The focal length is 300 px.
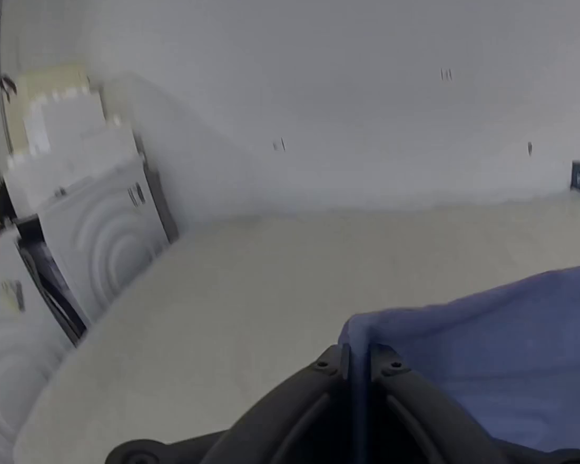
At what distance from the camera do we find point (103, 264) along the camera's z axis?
97.2 cm

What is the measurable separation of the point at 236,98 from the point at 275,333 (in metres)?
0.90

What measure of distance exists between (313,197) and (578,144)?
3.734 feet

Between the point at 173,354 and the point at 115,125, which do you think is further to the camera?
the point at 115,125

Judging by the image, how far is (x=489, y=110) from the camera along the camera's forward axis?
2.780 ft

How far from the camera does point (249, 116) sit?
1.12m

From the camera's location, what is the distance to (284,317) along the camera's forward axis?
64.4 centimetres

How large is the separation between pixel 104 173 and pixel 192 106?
0.45m

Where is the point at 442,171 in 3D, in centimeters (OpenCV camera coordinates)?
(56.1, -23.0, 99.7)

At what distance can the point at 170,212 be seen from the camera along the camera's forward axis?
144.9cm

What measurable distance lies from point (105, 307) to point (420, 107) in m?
1.33

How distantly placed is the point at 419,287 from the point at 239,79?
38.58 inches

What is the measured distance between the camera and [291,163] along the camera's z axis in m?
1.16

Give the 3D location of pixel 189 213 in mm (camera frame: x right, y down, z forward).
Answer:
(-489, -87, 1413)

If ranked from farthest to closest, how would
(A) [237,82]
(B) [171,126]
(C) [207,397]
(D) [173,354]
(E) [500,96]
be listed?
1. (B) [171,126]
2. (A) [237,82]
3. (E) [500,96]
4. (D) [173,354]
5. (C) [207,397]

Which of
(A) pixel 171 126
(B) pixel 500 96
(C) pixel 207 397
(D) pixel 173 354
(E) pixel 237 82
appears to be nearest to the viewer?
(C) pixel 207 397

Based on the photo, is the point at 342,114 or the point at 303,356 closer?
the point at 303,356

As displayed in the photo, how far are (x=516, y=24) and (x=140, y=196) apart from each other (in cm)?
161.0

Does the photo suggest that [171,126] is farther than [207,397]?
Yes

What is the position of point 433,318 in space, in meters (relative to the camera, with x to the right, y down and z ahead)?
(0.071, 0.045, 0.135)

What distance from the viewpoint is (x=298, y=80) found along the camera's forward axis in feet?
3.31

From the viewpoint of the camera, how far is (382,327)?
12.8 cm

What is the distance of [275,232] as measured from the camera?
1034 millimetres
